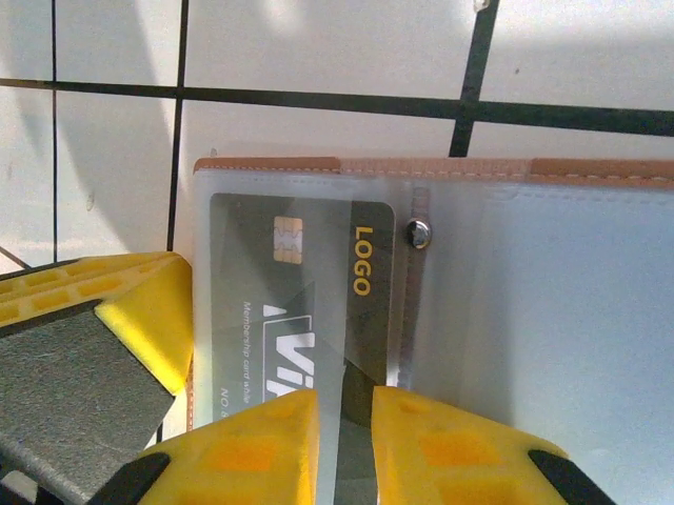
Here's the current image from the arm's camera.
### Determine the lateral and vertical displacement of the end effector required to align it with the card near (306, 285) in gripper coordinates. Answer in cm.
left 0.9 centimetres, up 2.2 centimetres

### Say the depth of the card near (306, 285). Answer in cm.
around 9.9 centimetres

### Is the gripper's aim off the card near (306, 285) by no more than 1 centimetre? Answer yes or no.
no

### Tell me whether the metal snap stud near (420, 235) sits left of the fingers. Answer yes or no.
no

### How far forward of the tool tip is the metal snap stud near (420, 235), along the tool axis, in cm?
around 1.0 centimetres

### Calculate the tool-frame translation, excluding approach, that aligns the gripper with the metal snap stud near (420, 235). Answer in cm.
right 1.5 centimetres, up 3.8 centimetres

